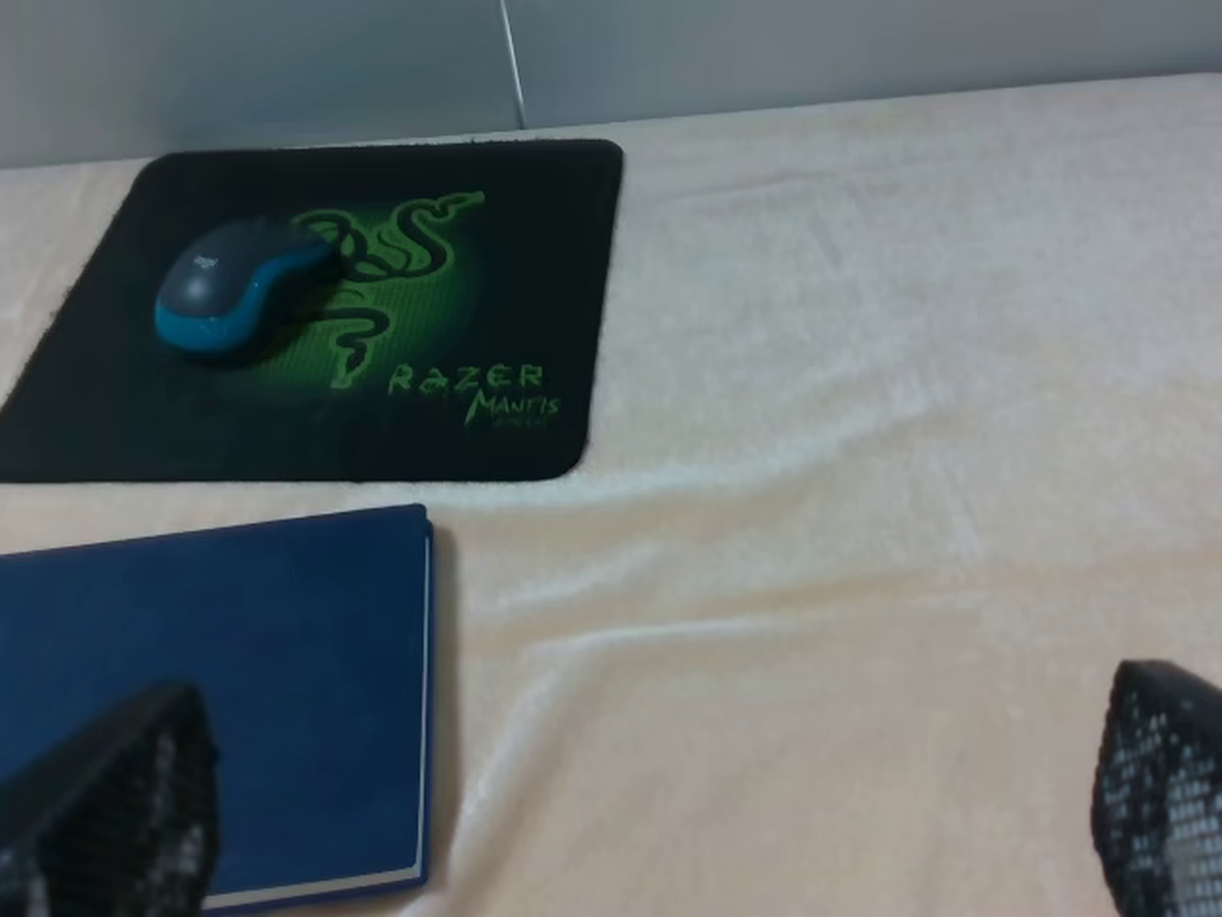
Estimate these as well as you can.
Tell me which way the mouse should move sideways to be centred in the frame.
Right.
Picture-wise, does getting the mouse to the navy notebook require moving it down or up?
Down.
In terms of width, is the mouse smaller than 3 cm? Answer yes or no.
No.
